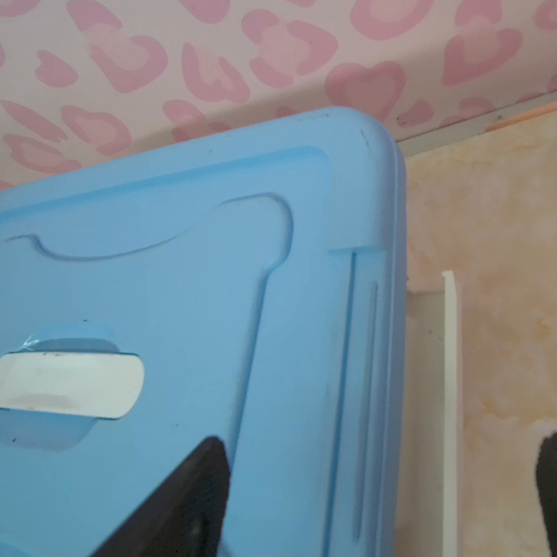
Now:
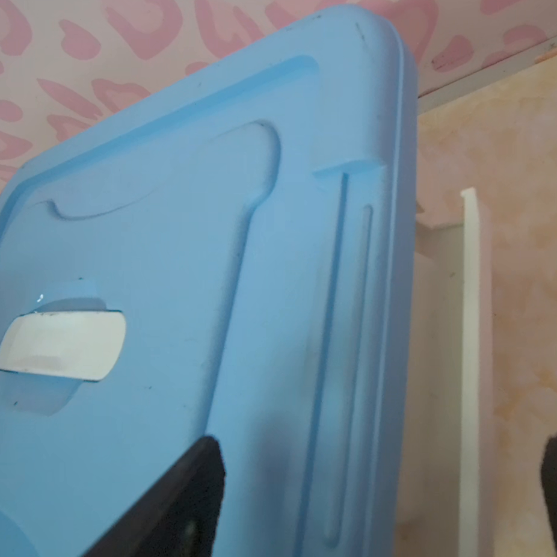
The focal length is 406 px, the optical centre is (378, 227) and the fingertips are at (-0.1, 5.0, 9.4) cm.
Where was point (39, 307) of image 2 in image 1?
[33, 345]
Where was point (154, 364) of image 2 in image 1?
[178, 404]
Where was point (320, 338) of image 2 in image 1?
[341, 389]
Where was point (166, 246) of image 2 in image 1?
[185, 299]
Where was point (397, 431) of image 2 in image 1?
[401, 460]
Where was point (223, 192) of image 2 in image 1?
[241, 257]
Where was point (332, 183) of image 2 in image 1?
[343, 260]
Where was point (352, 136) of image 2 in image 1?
[361, 226]
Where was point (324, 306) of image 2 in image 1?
[340, 361]
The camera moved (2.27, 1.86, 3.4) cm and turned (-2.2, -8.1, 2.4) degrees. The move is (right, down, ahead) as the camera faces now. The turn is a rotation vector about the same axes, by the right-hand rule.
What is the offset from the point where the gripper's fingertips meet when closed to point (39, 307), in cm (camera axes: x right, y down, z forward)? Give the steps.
Match in image 1: (33, 345)
Lens distortion: small
With the camera's turn undone = (33, 345) rotated by (2.2, 8.1, -2.4) degrees = (129, 329)
Disparity in x = 129 − 39 = 90 px
Pixels from centre = 129 − 378 = -249 px
Depth = (focal length × move right − pixels from centre × move ahead) ÷ disparity = (406 × 2.27 − (-249) × 3.4) ÷ 90 = (921.62 − (-846.6)) ÷ 90 = 1768.22 ÷ 90 = 19.6 cm
Right of the camera ≈ -16.4 cm
Down from the camera ≈ 3.6 cm
From the fingertips = (right, down, depth) − fingertips = (-16.4, 3.6, 19.6) − (-0.1, 5.0, 9.4) = (-16.3, -1.4, 10.2) cm
Between the fingers? no
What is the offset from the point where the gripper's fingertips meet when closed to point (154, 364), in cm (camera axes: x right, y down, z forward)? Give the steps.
Match in image 1: (178, 404)
Lens distortion: small
With the camera's turn undone = (178, 404) rotated by (2.2, 8.1, -2.4) degrees = (254, 383)
Disparity in x = 254 − 154 = 100 px
Pixels from centre = 254 − 378 = -124 px
Depth = (focal length × move right − pixels from centre × move ahead) ÷ disparity = (406 × 2.27 − (-124) × 3.4) ÷ 100 = (921.62 − (-421.6)) ÷ 100 = 1343.22 ÷ 100 = 13.4 cm
Right of the camera ≈ -7.4 cm
Down from the camera ≈ 4.2 cm
From the fingertips = (right, down, depth) − fingertips = (-7.4, 4.2, 13.4) − (-0.1, 5.0, 9.4) = (-7.3, -0.8, 4.0) cm
Between the fingers? no
